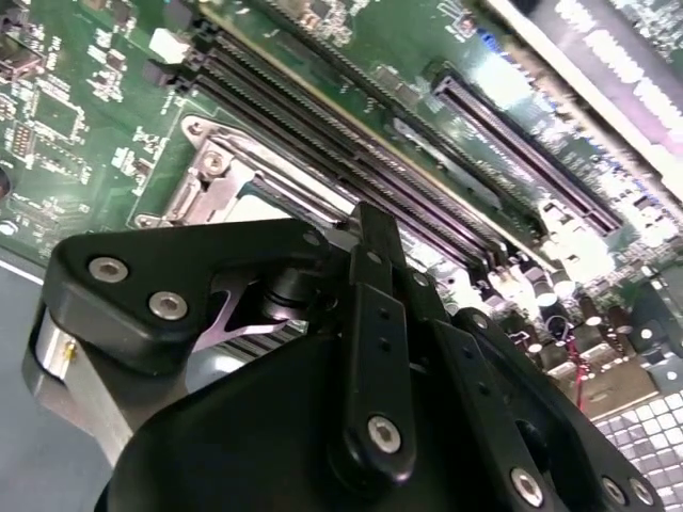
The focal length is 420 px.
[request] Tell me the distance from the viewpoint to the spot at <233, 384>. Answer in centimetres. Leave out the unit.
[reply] 7.0
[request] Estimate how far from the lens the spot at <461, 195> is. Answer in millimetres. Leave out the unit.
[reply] 131
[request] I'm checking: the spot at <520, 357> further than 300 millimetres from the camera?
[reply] no
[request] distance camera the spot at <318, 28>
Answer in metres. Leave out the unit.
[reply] 0.132
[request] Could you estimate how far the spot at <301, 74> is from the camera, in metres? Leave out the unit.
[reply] 0.112
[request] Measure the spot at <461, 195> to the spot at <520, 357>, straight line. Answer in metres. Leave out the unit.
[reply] 0.051
